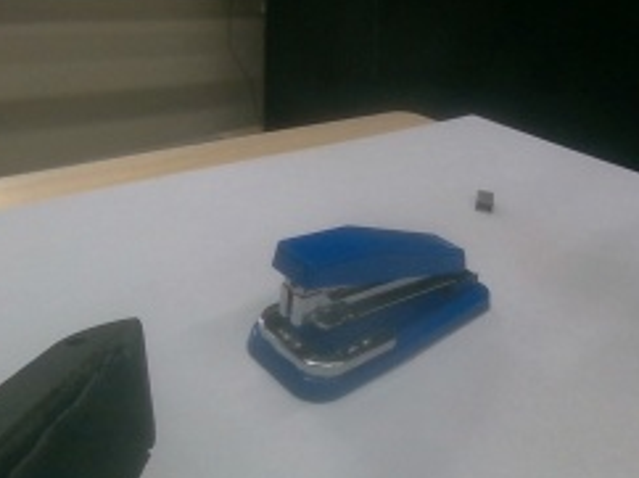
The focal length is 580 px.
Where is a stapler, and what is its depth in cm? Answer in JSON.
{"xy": [381, 291], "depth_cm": 27.6}
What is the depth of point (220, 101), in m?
1.71
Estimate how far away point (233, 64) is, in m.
1.69
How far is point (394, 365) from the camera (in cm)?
27.0
